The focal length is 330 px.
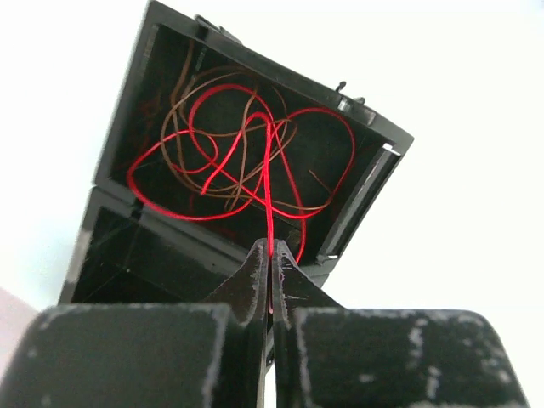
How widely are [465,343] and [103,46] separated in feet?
1.052

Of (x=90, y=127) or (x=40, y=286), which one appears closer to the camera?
(x=90, y=127)

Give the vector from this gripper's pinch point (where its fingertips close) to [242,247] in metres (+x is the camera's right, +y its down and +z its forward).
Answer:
(-0.019, 0.009, 0.070)

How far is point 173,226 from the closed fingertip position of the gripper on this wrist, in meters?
0.096

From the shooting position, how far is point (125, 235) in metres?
0.290

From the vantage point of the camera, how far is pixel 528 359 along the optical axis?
300mm

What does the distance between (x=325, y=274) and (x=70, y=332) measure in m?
0.235

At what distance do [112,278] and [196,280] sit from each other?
7.8 centimetres

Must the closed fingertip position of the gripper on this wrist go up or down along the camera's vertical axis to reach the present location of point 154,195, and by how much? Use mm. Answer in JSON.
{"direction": "up", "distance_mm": 25}

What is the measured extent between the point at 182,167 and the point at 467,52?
235 millimetres

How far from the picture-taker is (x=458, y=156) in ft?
0.844

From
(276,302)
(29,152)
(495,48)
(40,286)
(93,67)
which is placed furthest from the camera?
(40,286)

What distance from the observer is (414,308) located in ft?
0.986

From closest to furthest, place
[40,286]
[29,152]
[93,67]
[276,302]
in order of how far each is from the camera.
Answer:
1. [276,302]
2. [93,67]
3. [29,152]
4. [40,286]

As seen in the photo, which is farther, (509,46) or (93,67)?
(93,67)

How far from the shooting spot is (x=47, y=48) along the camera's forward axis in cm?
27.7

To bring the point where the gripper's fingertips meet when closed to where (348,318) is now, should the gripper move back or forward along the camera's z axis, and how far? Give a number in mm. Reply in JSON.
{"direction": "back", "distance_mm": 115}

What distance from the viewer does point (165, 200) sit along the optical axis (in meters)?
0.246

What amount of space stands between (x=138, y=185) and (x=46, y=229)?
17.5 centimetres

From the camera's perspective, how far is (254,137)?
27.1 centimetres

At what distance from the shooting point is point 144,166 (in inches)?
9.77

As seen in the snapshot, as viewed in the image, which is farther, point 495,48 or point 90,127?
point 90,127

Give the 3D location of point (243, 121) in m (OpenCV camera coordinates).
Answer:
(-0.025, -0.069, 0.267)

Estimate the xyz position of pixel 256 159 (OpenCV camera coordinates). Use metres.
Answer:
(-0.015, -0.039, 0.276)

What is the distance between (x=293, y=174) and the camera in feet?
0.906

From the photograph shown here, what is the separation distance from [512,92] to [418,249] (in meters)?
0.137

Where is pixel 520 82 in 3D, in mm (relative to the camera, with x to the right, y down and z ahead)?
(177, -90, 236)
